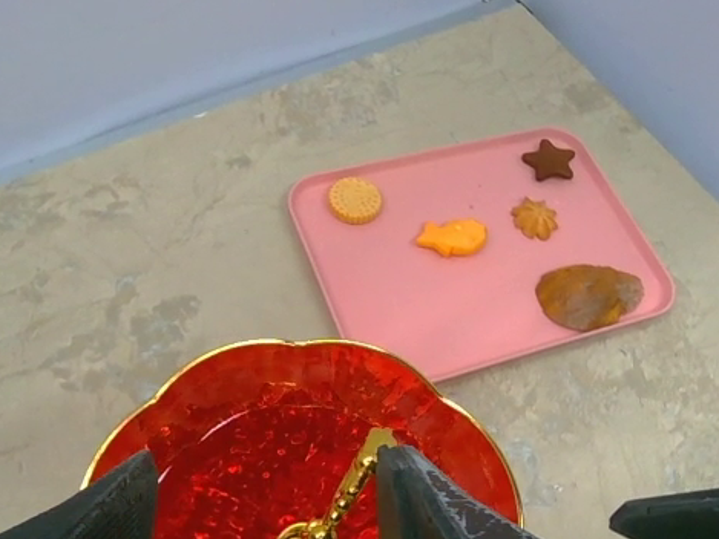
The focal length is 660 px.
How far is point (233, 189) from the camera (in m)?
0.594
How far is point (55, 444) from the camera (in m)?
0.477
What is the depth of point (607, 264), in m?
0.594
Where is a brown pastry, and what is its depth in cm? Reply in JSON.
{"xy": [587, 296], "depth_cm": 56.6}
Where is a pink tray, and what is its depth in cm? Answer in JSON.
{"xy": [443, 311], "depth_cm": 55.5}
